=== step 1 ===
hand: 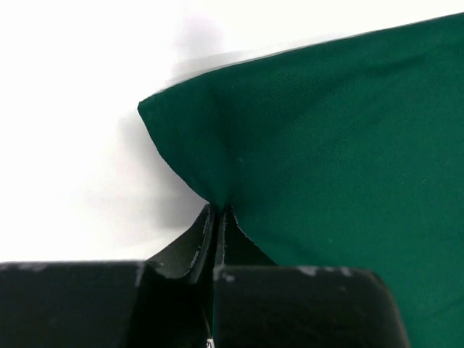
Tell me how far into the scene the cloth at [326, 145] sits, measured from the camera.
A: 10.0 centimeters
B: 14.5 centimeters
B: 14.5 centimeters

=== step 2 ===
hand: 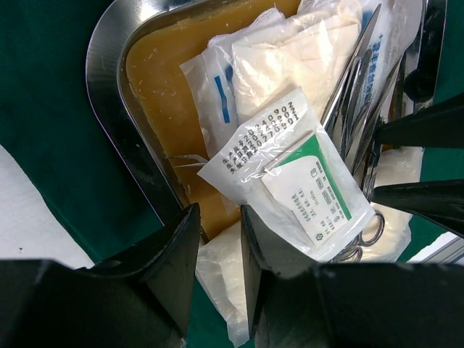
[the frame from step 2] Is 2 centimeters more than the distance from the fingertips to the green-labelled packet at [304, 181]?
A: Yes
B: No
B: No

